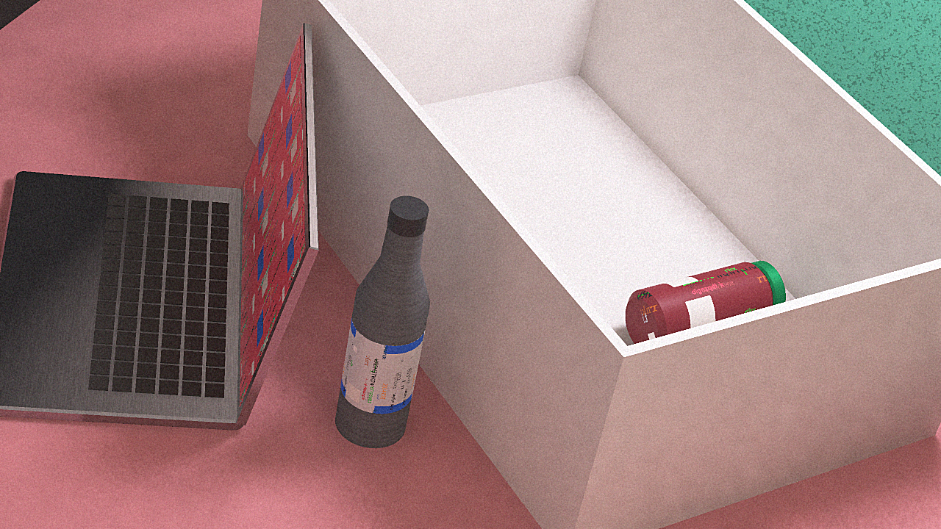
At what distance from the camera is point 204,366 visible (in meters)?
1.619

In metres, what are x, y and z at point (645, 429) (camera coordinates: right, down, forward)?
(0.134, 0.126, 1.471)

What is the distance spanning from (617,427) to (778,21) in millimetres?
1048

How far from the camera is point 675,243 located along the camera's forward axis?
1876mm

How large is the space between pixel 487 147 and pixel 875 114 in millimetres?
655

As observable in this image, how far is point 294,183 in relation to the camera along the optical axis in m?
1.573

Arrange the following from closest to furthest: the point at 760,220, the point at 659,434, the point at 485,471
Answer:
the point at 659,434 < the point at 485,471 < the point at 760,220

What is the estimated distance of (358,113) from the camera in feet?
5.519

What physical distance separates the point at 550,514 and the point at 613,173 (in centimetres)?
51.4

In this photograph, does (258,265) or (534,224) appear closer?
(258,265)

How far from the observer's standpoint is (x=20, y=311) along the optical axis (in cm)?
163.4

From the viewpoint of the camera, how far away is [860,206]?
1730 millimetres

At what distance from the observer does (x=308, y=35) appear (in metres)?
1.692

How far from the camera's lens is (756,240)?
1873mm

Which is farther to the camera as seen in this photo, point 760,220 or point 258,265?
point 760,220

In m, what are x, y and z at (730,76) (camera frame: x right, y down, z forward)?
(0.251, -0.182, 1.854)

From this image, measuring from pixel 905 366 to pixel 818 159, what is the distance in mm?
241
